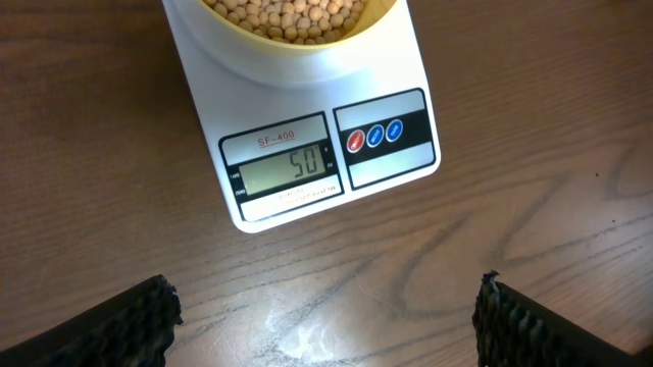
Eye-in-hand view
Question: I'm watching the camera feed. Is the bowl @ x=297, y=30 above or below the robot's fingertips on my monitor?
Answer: above

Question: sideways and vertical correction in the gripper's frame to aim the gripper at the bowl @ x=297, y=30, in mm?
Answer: 16 millimeters left, 68 millimeters up

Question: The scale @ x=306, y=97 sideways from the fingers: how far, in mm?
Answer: 14 millimeters left

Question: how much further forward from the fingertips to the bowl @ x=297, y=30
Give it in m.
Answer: 0.118 meters

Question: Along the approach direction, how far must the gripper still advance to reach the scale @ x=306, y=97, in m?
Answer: 0.138 meters

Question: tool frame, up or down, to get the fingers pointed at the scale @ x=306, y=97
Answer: up

